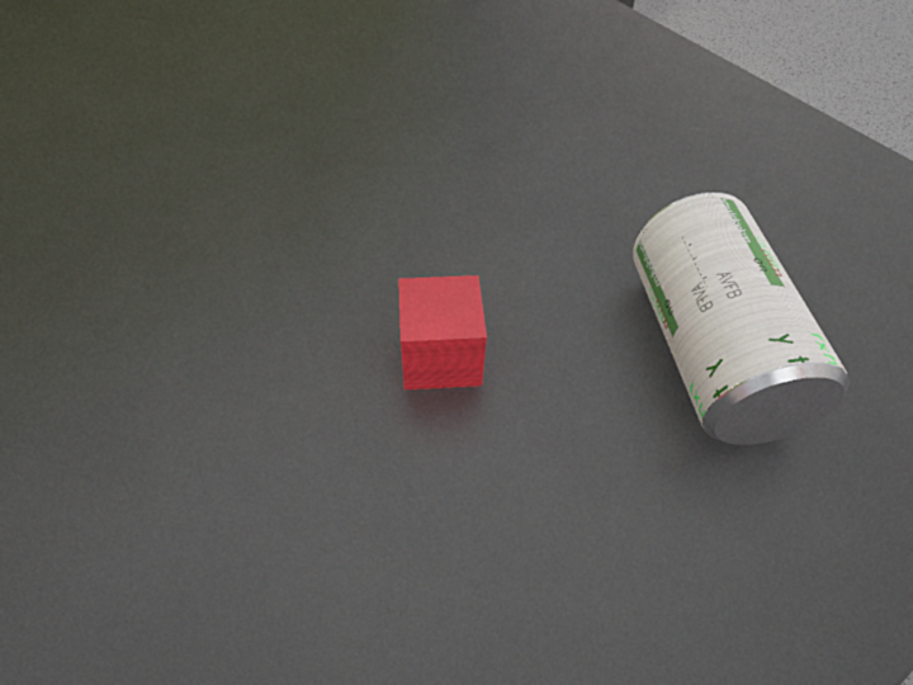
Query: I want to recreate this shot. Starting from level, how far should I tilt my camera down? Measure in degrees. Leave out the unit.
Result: 52
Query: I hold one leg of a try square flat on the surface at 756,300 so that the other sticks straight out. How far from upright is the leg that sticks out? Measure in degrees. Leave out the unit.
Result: 10
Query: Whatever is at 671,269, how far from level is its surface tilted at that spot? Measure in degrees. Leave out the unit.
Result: 61
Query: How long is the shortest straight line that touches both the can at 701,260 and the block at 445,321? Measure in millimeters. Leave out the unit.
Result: 94
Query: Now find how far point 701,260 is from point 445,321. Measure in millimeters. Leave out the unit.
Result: 131
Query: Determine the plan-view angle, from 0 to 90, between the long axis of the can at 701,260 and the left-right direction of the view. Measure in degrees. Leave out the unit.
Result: 83
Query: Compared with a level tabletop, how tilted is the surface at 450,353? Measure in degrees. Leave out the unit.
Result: 90
